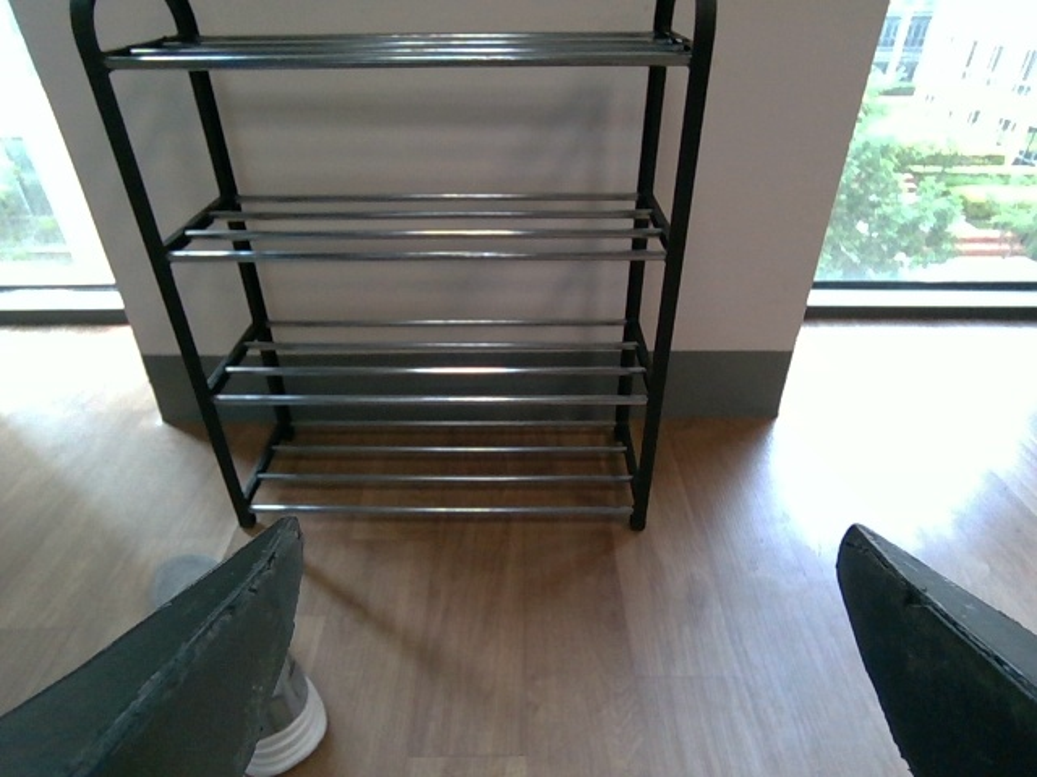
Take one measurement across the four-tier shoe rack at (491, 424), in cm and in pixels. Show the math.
Actual size ≈ 46.9 cm
Edges: (151, 264), (681, 264)
Size in the image = 681 − 151 = 530 px
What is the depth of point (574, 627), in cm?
67.7
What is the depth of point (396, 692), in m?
0.619
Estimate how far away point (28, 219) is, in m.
1.210
